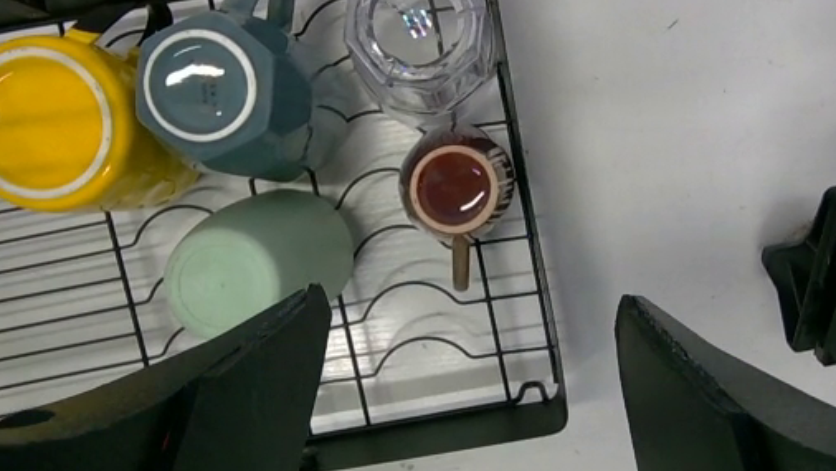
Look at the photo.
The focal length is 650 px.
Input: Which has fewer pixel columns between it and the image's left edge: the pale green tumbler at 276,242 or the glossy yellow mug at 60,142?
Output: the glossy yellow mug
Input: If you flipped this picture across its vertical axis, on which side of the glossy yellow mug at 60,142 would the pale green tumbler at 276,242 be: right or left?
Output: left
